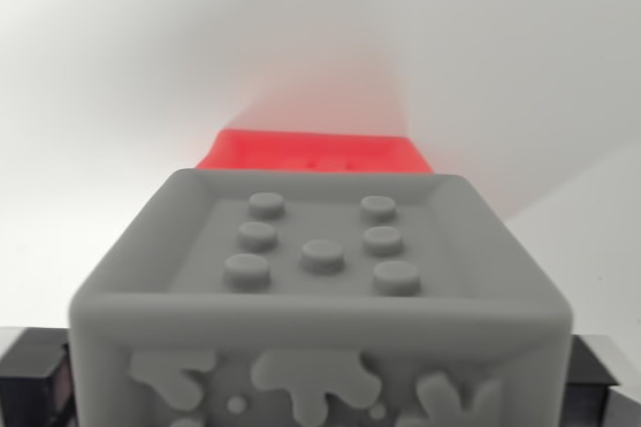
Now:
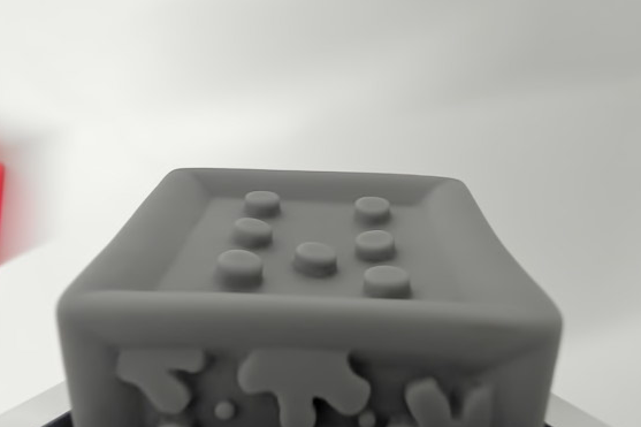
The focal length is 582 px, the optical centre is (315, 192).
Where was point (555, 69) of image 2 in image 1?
out of view
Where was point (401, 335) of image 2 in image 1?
moved
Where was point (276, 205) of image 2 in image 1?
moved
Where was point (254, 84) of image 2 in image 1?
out of view
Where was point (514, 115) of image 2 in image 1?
out of view
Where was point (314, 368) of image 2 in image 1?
moved
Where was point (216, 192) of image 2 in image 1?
moved
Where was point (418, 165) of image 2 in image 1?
out of view
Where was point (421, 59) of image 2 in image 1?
out of view
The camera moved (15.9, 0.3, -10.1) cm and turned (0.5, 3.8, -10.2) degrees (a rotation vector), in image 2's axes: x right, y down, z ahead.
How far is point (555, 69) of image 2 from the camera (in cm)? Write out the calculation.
Same point in image 1: out of view, so can't triangulate
Depth ≈ 25.4 cm
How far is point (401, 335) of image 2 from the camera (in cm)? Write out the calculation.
Same point in image 1: it moved, so can't triangulate
Depth ≈ 6.9 cm
